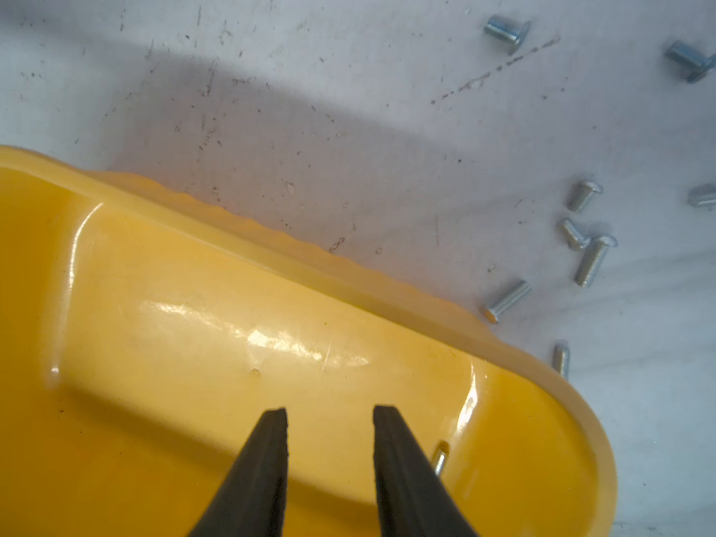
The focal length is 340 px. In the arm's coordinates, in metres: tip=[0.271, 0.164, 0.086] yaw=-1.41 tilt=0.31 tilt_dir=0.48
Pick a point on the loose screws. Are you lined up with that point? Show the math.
Loose screws: pixel (588, 258)
Going straight down, the gripper lands at: (343, 320)
Error right in the image ≈ 0.110 m
Error up in the image ≈ 0.033 m
Image right, in the arm's axes = (cos(yaw), sin(yaw)) = (cos(-1.41), sin(-1.41)) = (0.160, -0.987)
Image up, in the arm's axes = (-sin(yaw), cos(yaw)) = (0.987, 0.160)
Move = error right × image right + error up × image up = 0.110 × (0.160, -0.987) + 0.033 × (0.987, 0.160) = (0.050, -0.103) m
Goal = tip + move = (0.271, 0.164) + (0.050, -0.103) = (0.321, 0.061) m
Length of the move = √(0.050² + (-0.103)²) = 0.114 m
Lined up (within 0.02 m)? 0.114 ≥ 0.02, so no
